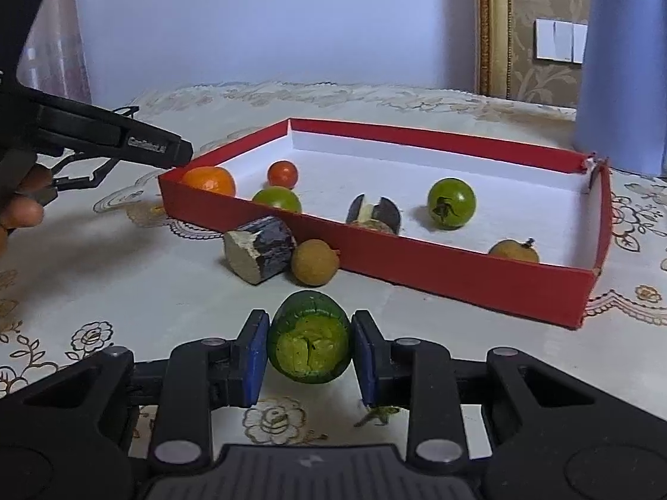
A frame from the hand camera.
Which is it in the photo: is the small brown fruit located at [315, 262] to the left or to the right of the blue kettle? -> left
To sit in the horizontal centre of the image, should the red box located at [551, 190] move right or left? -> left
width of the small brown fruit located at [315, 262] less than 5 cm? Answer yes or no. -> yes
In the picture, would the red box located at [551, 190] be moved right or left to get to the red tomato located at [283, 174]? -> left
